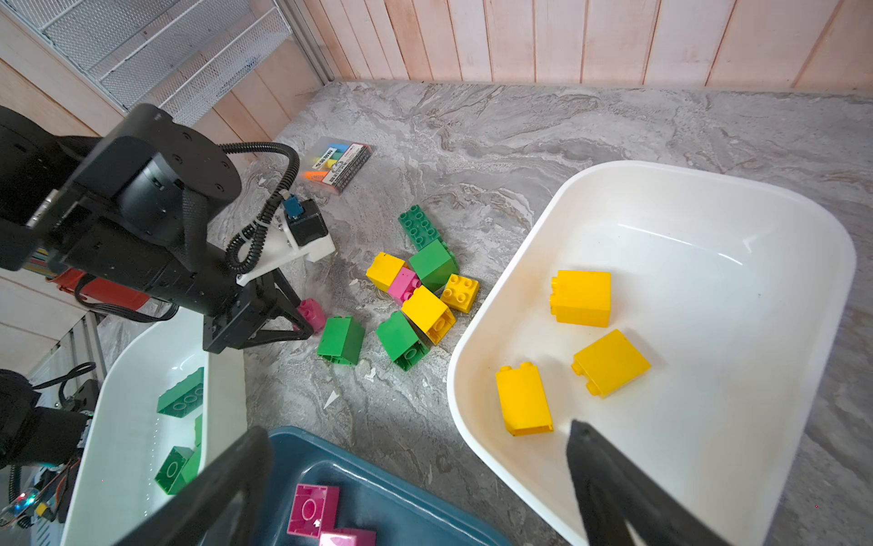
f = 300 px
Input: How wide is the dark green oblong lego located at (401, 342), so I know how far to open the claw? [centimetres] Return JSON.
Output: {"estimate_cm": 3.2}
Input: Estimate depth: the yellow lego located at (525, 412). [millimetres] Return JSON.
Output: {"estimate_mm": 217}
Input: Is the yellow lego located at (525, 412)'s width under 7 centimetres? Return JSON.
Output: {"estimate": true}
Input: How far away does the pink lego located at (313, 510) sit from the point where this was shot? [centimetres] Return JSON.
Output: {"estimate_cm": 24.7}
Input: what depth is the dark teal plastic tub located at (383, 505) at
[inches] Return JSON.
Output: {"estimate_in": 9.8}
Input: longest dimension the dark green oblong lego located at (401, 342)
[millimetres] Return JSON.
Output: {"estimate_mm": 50}
